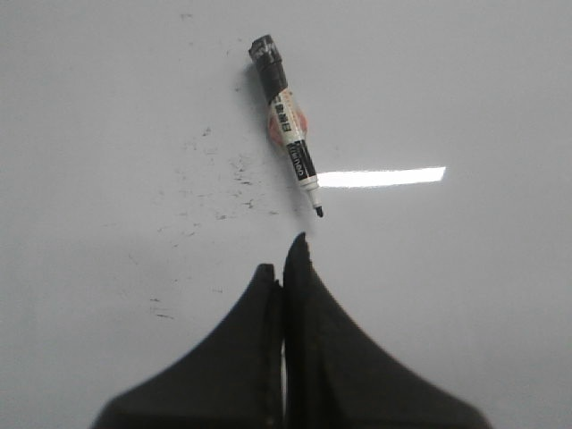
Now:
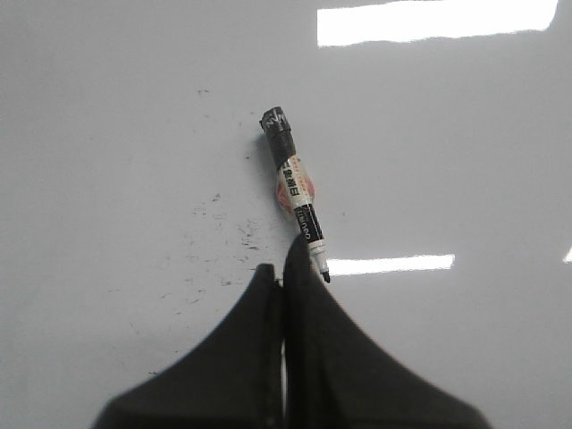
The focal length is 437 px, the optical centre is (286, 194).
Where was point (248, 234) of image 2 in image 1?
[240, 169]
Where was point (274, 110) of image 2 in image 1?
[264, 39]
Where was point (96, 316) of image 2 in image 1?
[96, 250]
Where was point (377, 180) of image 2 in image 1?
[370, 112]
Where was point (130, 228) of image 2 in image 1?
[122, 164]
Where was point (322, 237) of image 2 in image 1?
[314, 173]
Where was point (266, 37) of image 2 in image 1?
out of view
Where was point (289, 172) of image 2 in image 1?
[280, 106]
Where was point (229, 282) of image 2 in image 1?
[223, 216]
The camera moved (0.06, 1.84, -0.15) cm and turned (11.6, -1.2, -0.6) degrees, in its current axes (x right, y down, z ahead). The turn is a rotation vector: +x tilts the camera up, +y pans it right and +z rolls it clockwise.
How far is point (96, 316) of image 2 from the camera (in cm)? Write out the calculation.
Match in image 1: (96, 250)
Lens distortion: small
Corrected for the turn = (96, 250) rotated by (-11.6, 1.2, 0.6) degrees = (97, 341)
Shift in y = 341 - 316 = 25 px
Pixels from centre = 341 - 194 = 147 px
Depth = (focal length · move down - pixels from centre · move ahead) / shift = (437 · 1.84 - 147 · (-0.15)) / 25 = (804.08 - (-22.05)) / 25 = 826.13 / 25 = 33.0 cm
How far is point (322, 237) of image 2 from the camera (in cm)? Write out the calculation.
Match in image 1: (314, 173)
Lens distortion: small
Corrected for the turn = (314, 173) rotated by (-11.6, 1.2, 0.6) degrees = (323, 262)
Shift in y = 262 - 237 = 25 px
Pixels from centre = 262 - 194 = 68 px
Depth = (focal length · move down - pixels from centre · move ahead) / shift = (437 · 1.84 - 68 · (-0.15)) / 25 = (804.08 - (-10.2)) / 25 = 814.28 / 25 = 32.6 cm
